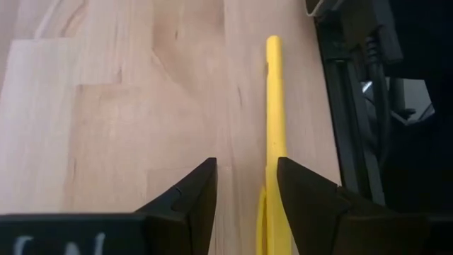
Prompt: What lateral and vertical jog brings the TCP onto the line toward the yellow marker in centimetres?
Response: Adjust 1.3 cm to the right and 2.6 cm down.

